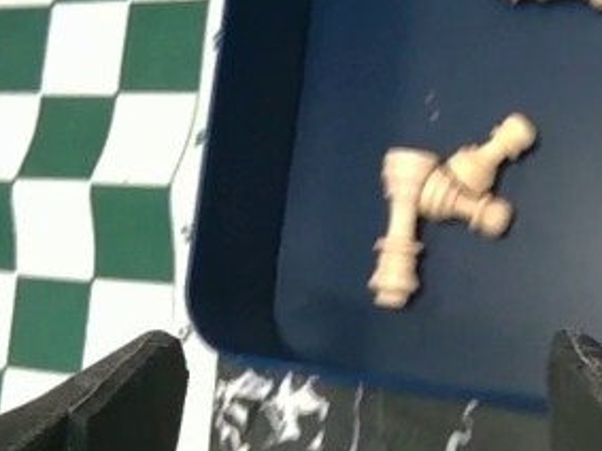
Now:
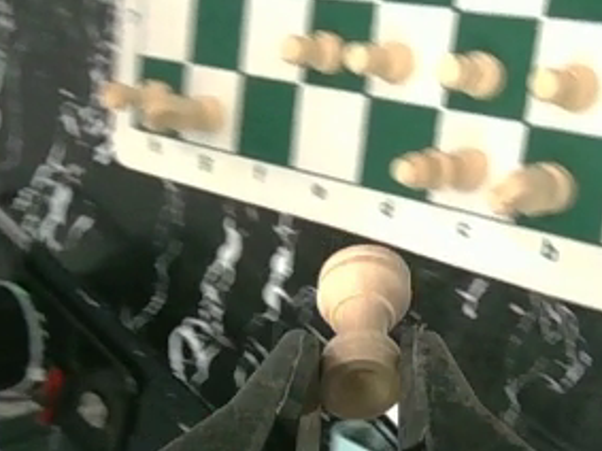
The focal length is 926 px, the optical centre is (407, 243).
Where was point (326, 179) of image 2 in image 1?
out of view
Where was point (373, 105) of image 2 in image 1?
out of view
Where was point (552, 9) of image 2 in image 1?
[11, 361]
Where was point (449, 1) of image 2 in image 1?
out of view
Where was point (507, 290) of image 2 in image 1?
out of view
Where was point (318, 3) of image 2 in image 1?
out of view
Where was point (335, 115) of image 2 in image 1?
out of view
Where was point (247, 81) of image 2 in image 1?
out of view
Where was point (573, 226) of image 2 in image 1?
out of view
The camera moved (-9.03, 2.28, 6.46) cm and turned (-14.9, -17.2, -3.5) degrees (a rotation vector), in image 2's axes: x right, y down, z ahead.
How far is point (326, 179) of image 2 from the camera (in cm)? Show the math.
Match in image 1: out of view, so can't triangulate
Depth by eye ~ 39.0 cm
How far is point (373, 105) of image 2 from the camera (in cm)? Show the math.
Match in image 1: out of view, so can't triangulate
Depth by eye ~ 37.1 cm
